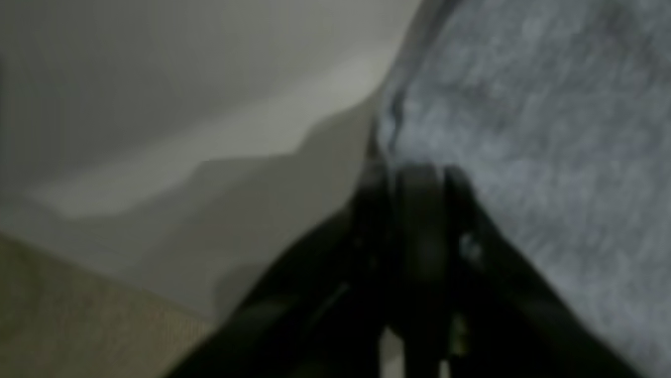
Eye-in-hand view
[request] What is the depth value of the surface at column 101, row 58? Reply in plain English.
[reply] The estimated depth of the surface at column 101, row 58 from the camera is 13.5 centimeters.
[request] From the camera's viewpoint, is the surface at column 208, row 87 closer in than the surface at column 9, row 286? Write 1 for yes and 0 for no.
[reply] 1
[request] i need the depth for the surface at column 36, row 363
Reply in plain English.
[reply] The surface at column 36, row 363 sits 87.8 centimeters from the camera.
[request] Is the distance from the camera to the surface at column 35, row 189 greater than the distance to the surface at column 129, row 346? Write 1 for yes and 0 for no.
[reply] 0
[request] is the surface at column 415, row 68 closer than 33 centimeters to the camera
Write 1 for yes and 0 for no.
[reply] 1
